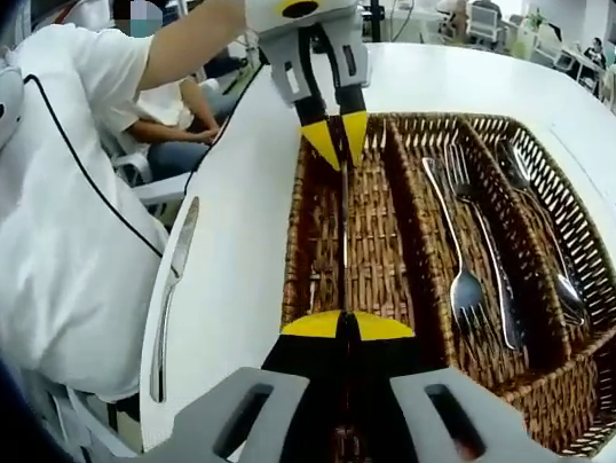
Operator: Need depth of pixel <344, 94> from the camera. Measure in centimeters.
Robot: It's 16.6 centimeters away.
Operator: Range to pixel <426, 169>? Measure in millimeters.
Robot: 216 millimeters or so.
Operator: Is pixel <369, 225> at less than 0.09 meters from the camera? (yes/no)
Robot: No.
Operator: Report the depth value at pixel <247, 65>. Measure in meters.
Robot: About 2.642 meters from the camera.
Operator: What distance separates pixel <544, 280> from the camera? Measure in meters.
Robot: 0.099 meters or so.
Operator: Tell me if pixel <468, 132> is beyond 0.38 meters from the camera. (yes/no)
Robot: No.
